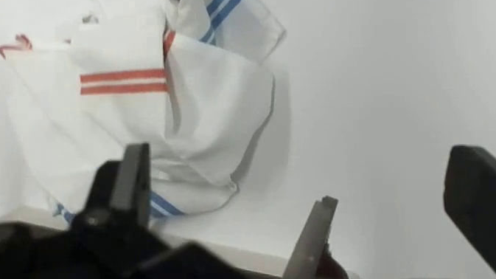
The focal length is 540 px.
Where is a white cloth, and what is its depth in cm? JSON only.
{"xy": [139, 82], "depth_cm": 57.1}
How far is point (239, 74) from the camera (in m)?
0.57
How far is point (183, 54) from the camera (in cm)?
56.7
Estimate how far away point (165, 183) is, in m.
0.62
